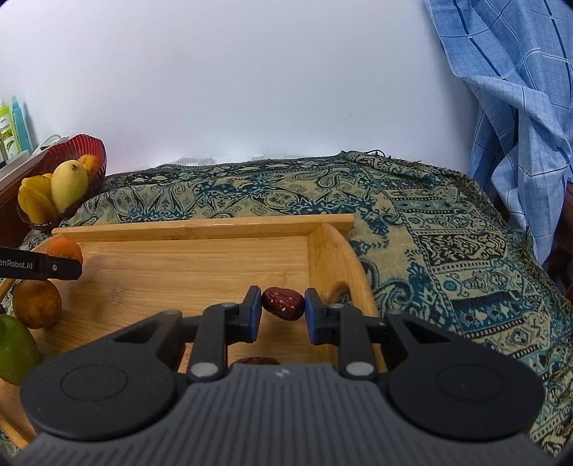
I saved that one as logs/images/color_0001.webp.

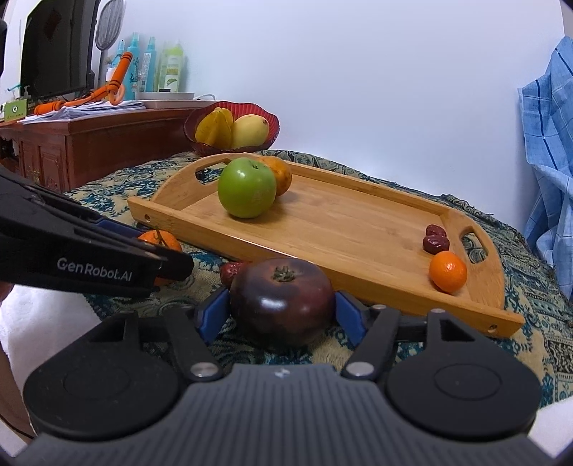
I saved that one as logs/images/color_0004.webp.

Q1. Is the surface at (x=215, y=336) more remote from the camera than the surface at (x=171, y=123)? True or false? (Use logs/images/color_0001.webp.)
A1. false

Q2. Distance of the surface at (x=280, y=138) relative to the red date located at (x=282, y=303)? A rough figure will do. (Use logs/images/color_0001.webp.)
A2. approx. 46 cm

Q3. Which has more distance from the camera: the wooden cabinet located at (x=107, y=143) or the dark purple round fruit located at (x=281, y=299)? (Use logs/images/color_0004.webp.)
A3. the wooden cabinet

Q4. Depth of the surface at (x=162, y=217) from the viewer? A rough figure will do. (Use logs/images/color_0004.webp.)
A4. approx. 23 cm

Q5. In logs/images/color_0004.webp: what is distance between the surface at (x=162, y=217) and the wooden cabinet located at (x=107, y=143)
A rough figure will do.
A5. approx. 35 cm

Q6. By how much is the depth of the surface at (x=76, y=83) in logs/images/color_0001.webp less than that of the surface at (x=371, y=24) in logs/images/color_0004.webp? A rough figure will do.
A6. 10 cm

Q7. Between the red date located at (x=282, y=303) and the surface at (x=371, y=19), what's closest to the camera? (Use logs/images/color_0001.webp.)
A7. the red date located at (x=282, y=303)

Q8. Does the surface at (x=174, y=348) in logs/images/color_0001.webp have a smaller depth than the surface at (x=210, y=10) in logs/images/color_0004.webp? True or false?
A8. true

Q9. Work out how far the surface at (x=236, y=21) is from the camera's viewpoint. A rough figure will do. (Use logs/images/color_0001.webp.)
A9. approx. 39 cm

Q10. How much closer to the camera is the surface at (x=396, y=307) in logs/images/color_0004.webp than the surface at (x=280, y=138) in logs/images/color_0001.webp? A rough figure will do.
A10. 35 cm

